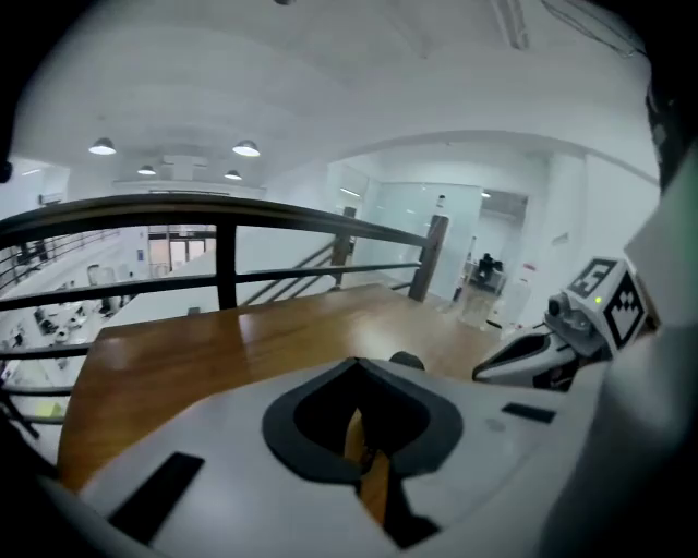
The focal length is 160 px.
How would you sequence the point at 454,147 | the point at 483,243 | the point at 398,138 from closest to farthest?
1. the point at 398,138
2. the point at 454,147
3. the point at 483,243

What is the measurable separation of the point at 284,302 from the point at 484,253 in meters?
5.396

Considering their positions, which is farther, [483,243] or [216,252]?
[483,243]

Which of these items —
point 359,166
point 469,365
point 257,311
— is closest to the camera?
point 469,365

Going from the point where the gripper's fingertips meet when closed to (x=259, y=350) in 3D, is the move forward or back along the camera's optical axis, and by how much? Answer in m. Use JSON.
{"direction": "forward", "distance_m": 0.175}

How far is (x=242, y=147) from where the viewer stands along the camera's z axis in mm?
2391

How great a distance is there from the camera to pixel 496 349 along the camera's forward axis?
40.5cm

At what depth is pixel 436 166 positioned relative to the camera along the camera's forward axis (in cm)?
289.2

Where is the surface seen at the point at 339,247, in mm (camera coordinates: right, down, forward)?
(-204, -494, 2604)

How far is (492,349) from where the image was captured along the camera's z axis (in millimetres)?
404

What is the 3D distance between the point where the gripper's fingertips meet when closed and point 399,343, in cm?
32.5

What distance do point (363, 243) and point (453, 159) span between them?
9.243 ft

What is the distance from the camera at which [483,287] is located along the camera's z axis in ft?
13.093

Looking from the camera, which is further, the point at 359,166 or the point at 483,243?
the point at 483,243

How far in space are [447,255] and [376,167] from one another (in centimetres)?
274.2

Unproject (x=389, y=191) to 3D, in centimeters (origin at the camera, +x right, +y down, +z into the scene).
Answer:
(95.4, -223.7, 386.7)

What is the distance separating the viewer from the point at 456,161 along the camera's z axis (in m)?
2.610

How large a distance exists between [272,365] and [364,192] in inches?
171.31

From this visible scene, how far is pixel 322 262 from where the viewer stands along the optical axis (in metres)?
2.465

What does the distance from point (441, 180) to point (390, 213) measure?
1395 mm

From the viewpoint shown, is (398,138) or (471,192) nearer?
(398,138)

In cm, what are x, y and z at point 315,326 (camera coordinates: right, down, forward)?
(-9.3, 12.1, 40.4)

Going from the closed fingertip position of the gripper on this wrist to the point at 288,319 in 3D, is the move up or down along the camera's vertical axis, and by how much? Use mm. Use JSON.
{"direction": "down", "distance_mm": 53}

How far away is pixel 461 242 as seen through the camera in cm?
285.7

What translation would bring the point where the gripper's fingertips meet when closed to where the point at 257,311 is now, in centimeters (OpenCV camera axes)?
(-26.7, 3.6, 30.2)

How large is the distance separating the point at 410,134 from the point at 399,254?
7.918 feet

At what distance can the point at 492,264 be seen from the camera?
378.0 centimetres
